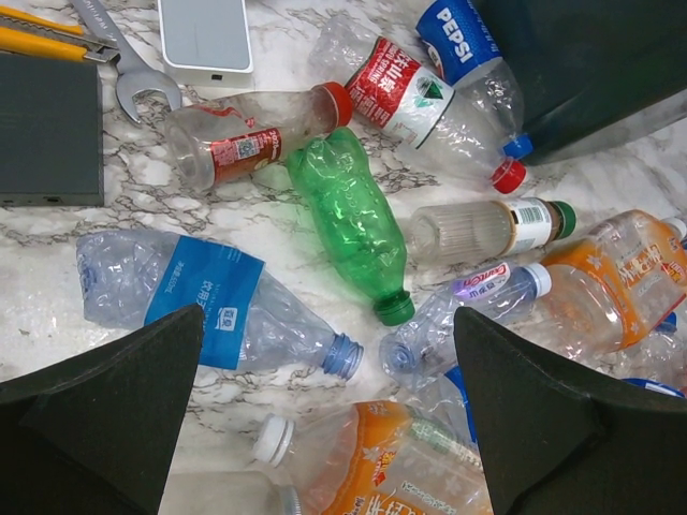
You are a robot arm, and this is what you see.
Work out whether the surface at x=334, y=488 or the surface at x=587, y=18 is the more distant one.
surface at x=587, y=18
What's the range from the camera to the surface at x=484, y=197? Give it in inches. Leave out the unit.
16.9
How do the surface at x=651, y=170 and the surface at x=233, y=352 compare, which is closer to the camera?
surface at x=233, y=352
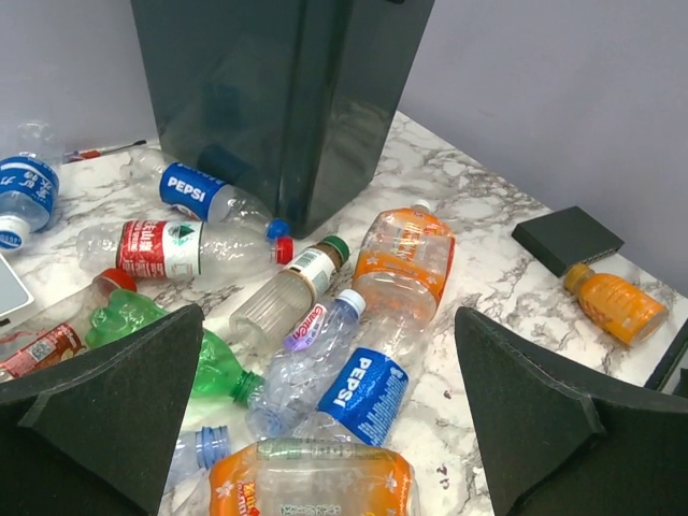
Work out whether the surface at x=72, y=47 or the surface at x=200, y=418 is the more distant one.
surface at x=72, y=47
What's the range from the camera to the surface at x=461, y=472? Give it in inches. Leave out the unit.
15.1
How do the surface at x=176, y=416 and the surface at x=572, y=470 compare, which is closer to the camera?
surface at x=572, y=470
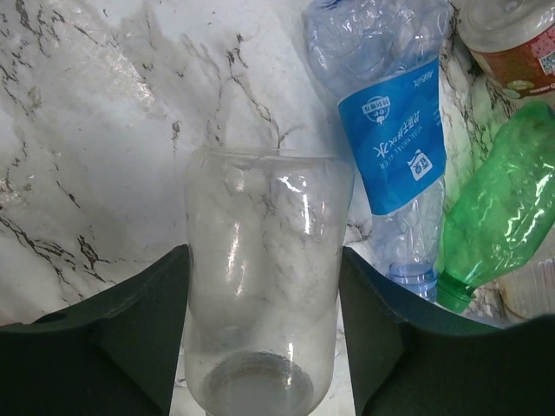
Work out whether the surface at x=77, y=107 or the surface at x=538, y=89 is the more distant one.
surface at x=538, y=89
What's the range from the camera to the surface at x=496, y=149? Give it in inches. Leave out the unit.
9.5
How do the surface at x=482, y=276 and the surface at x=286, y=120 compare, which is closer to the camera?
surface at x=286, y=120
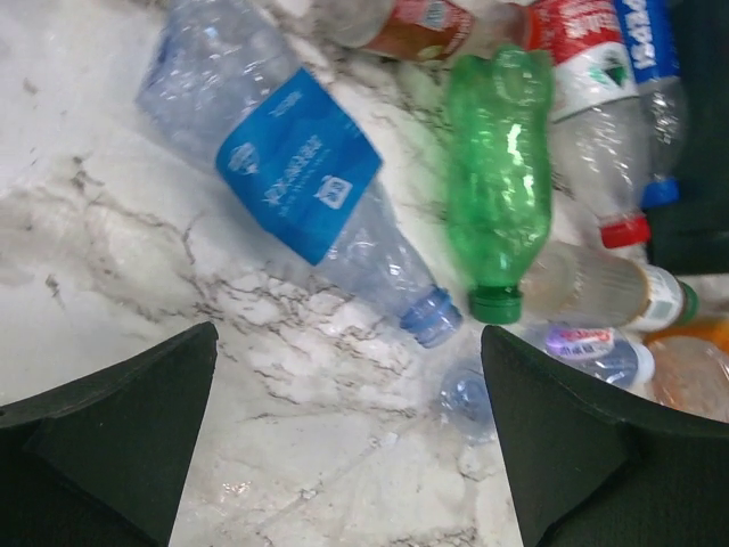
Work out whether the surface at x=317, y=179 or the surface at x=337, y=389 is the more distant one.
surface at x=337, y=389
What's the range from the camera to the surface at x=64, y=517? Give it in inches. Leave out the unit.
2.9
How do the surface at x=27, y=107 and the surface at x=428, y=27 compare, which is closer to the camera?
surface at x=27, y=107
